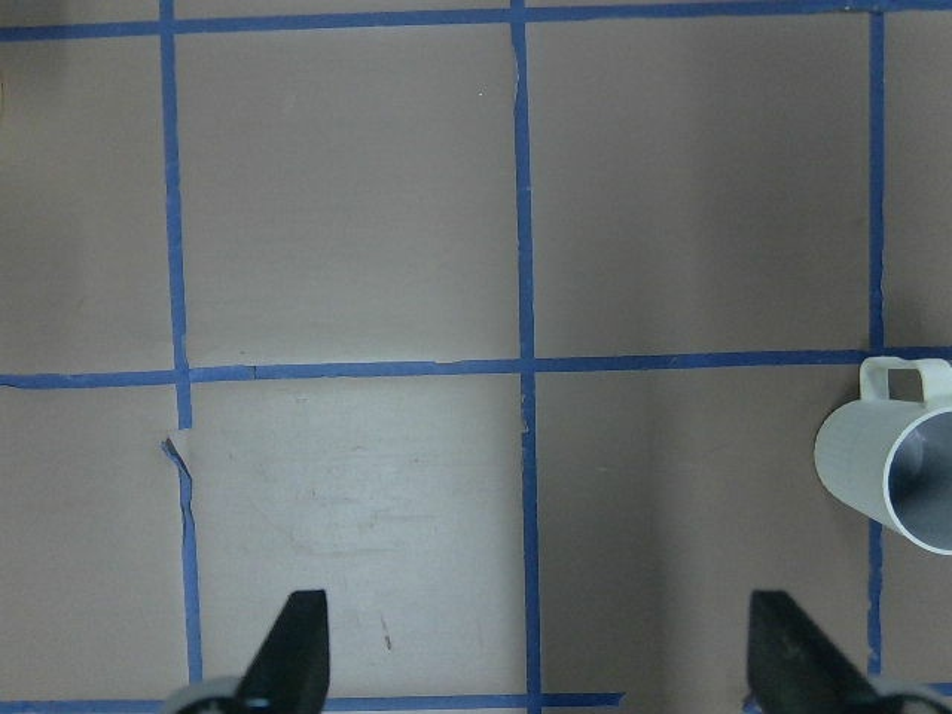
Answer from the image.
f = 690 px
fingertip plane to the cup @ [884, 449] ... 9.1 inches
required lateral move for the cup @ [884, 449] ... Right
